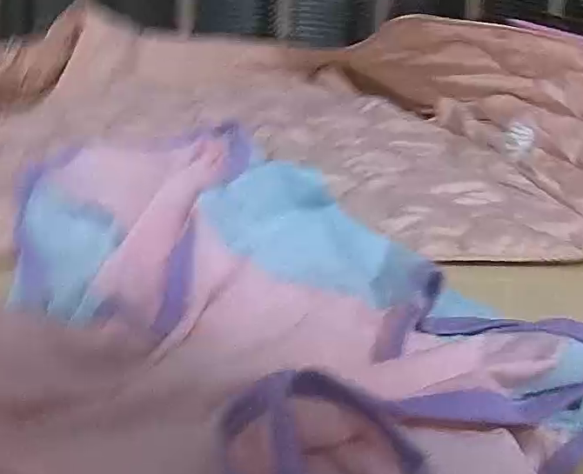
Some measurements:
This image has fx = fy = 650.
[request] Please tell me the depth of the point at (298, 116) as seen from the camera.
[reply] about 64.5 centimeters
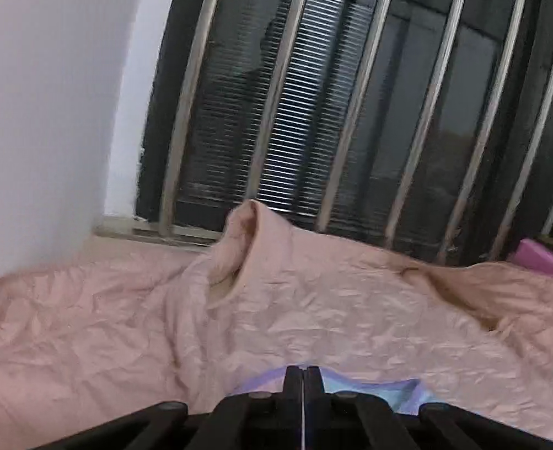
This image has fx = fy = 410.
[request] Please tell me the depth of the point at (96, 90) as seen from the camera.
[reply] about 55.1 centimeters
